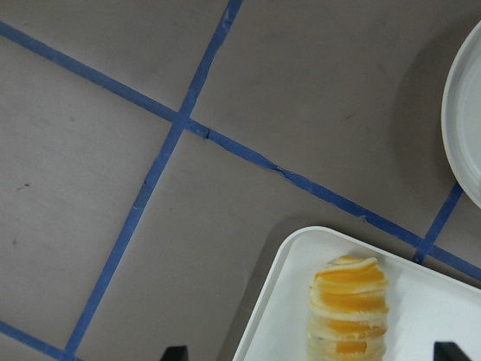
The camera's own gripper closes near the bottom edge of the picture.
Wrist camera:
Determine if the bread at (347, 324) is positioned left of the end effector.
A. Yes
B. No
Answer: B.
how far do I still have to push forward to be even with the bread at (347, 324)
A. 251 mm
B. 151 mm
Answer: B.
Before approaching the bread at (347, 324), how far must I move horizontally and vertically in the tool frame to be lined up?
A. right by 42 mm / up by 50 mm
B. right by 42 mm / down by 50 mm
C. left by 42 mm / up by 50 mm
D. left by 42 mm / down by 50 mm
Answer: B.
